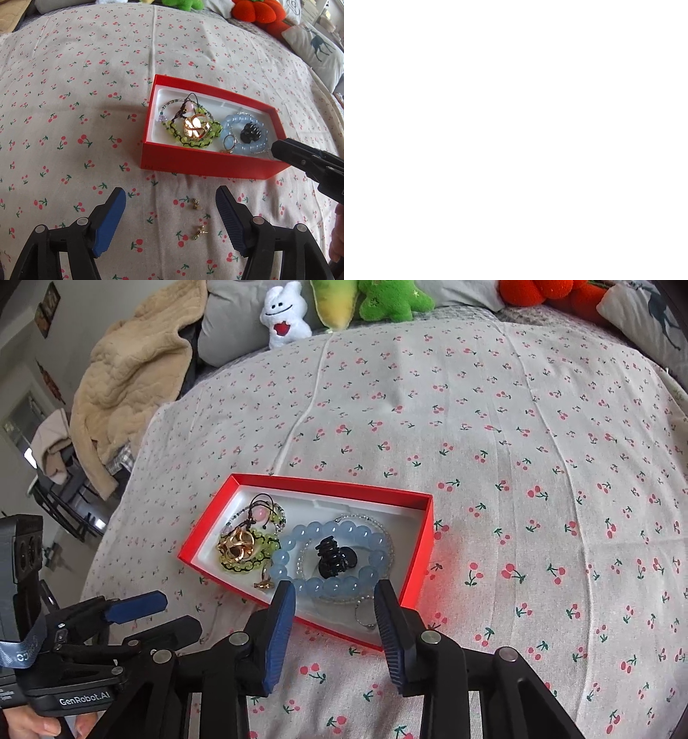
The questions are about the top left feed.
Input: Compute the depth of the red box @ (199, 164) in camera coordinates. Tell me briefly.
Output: Its depth is about 15.4 centimeters.
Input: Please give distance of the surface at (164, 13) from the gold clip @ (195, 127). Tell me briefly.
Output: Best guess: 36.8 centimeters.
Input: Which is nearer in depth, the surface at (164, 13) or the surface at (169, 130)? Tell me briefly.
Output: Closer: the surface at (169, 130)
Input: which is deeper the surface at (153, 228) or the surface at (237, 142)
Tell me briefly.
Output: The more distant is the surface at (237, 142).
